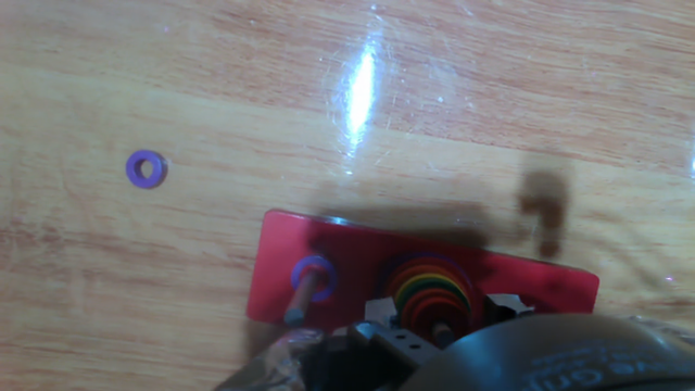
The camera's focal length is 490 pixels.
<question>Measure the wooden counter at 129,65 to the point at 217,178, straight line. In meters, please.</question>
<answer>0.074 m</answer>
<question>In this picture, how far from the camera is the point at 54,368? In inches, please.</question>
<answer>10.8 in</answer>
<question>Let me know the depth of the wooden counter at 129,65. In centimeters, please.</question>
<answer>26.0 cm</answer>
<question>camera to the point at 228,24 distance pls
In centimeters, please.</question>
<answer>25.8 cm</answer>
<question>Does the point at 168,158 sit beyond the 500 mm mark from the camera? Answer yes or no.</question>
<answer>no</answer>
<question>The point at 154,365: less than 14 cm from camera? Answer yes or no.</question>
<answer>no</answer>
